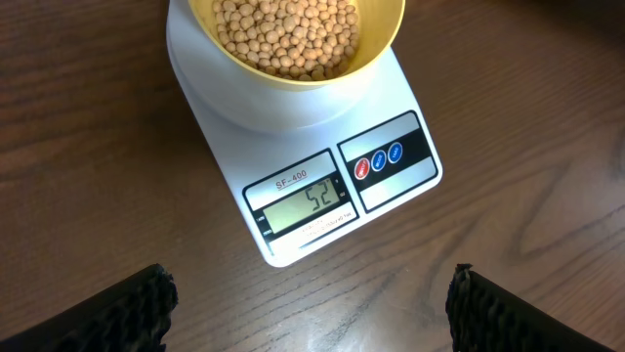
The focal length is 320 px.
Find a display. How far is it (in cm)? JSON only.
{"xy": [317, 196], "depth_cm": 22.6}
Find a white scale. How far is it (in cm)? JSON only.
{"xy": [326, 155], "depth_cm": 22.6}
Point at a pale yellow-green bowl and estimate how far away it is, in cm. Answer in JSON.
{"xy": [376, 33], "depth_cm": 19.5}
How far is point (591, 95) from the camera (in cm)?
30.5
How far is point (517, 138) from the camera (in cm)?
28.4
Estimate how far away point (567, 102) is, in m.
0.299
